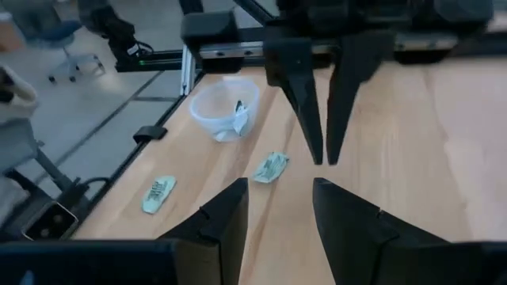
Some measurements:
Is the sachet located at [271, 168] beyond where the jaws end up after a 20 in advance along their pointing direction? No
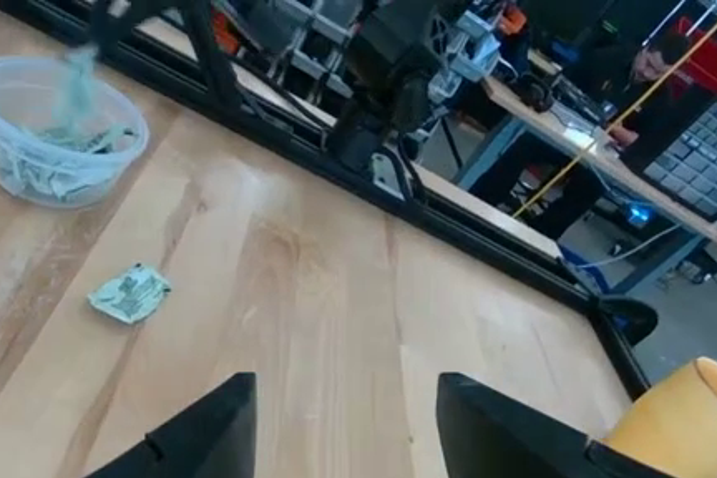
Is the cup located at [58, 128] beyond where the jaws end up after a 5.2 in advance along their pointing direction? Yes
